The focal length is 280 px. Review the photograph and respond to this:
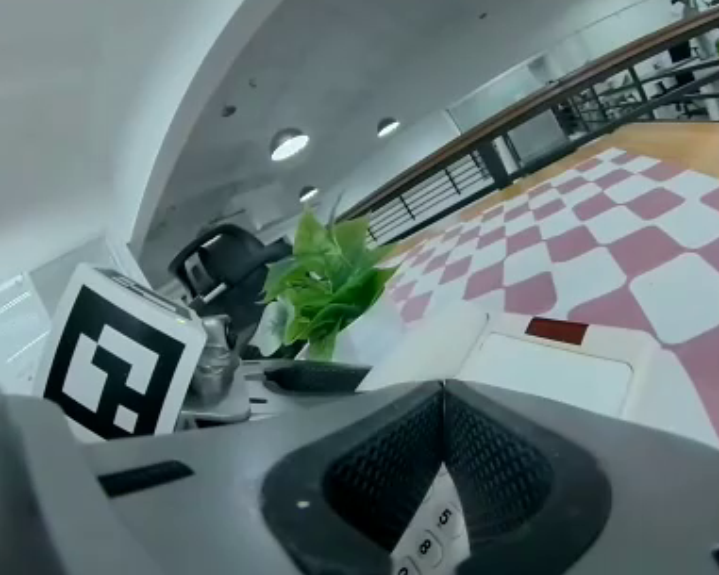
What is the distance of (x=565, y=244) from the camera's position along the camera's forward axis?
30.8 cm

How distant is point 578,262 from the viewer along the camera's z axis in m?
0.259

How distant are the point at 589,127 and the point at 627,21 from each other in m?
2.383

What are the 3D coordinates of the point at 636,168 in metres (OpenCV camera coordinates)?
(0.464, -0.195, 0.306)

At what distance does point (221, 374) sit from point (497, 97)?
631.0cm

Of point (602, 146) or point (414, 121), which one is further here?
point (414, 121)

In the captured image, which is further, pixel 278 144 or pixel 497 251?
pixel 278 144

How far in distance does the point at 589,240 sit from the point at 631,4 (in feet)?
21.622

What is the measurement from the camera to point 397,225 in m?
5.412

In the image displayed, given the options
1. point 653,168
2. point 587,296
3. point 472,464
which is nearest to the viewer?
point 472,464

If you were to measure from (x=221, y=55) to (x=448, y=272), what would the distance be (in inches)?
68.02

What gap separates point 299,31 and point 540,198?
12.766 ft

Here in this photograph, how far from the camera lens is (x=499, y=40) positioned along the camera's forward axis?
11.664 feet

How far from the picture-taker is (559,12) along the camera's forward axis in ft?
8.797

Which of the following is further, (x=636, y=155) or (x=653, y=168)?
(x=636, y=155)

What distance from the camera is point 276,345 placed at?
1.057 feet

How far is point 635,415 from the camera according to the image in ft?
0.255

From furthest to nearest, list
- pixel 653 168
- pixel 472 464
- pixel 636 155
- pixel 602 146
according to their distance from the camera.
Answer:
pixel 602 146 > pixel 636 155 > pixel 653 168 > pixel 472 464

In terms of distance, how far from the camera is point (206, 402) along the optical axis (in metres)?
0.128

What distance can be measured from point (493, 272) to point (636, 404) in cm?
33.1

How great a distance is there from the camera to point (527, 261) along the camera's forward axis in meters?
0.346

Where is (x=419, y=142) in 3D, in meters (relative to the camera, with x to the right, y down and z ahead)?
(1.094, -2.887, 5.108)

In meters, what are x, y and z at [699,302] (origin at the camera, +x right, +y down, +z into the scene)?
(0.236, 0.023, 0.113)
